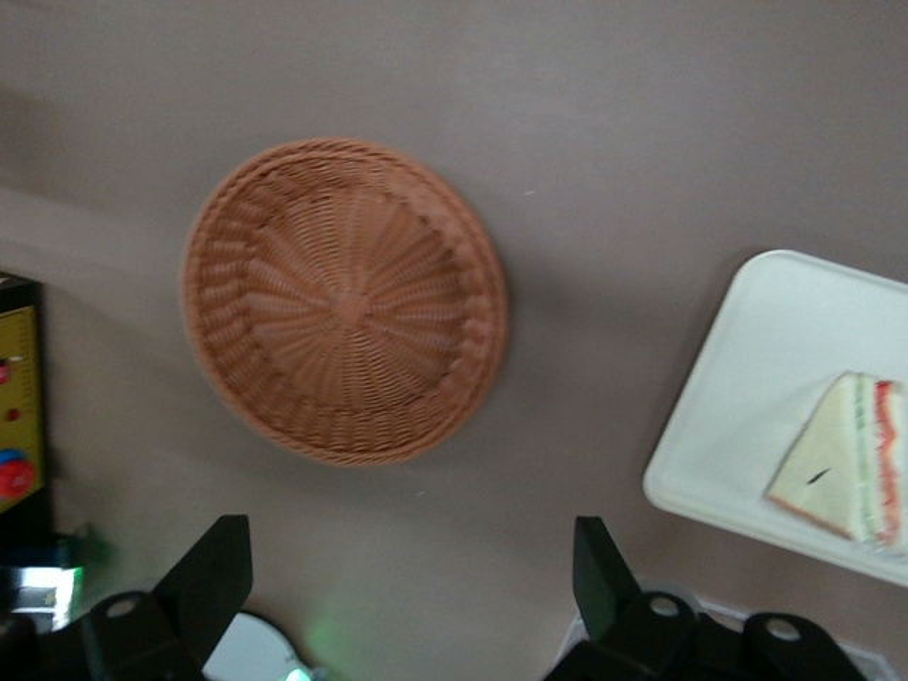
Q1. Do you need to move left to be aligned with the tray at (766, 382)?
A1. no

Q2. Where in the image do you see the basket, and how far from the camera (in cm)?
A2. (349, 298), 52 centimetres

